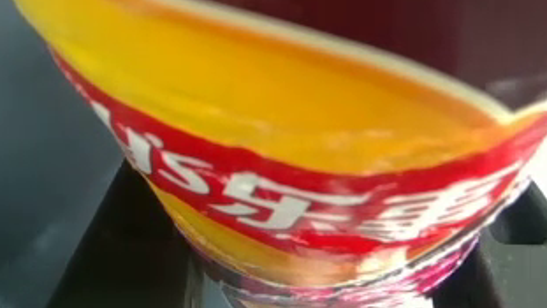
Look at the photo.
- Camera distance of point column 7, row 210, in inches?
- 11.2 inches
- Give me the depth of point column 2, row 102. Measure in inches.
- 12.1 inches
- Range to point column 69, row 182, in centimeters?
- 29.5 centimeters
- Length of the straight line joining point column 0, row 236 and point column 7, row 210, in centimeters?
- 1.3 centimeters
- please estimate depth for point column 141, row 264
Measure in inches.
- 3.2 inches
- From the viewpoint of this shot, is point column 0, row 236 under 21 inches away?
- yes
